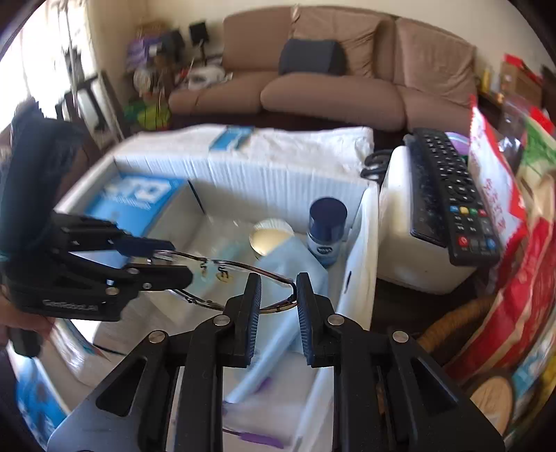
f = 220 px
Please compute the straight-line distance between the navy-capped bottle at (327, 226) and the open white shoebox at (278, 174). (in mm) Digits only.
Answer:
76
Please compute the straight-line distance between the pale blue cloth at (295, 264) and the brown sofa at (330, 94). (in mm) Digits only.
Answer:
813
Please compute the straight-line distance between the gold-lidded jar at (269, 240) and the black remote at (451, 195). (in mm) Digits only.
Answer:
185
